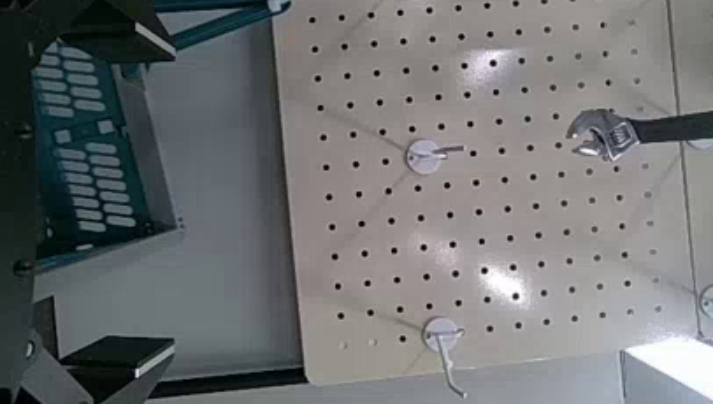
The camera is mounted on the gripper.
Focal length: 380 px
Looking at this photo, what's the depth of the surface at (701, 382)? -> Looks like 40.3 cm.
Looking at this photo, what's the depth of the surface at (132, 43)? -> Looks like 11.8 cm.
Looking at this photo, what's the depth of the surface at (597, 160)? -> Looks like 37.5 cm.
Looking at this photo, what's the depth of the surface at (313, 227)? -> Looks like 37.1 cm.
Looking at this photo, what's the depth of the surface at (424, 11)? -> Looks like 37.0 cm.
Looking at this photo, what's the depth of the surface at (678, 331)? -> Looks like 38.0 cm.
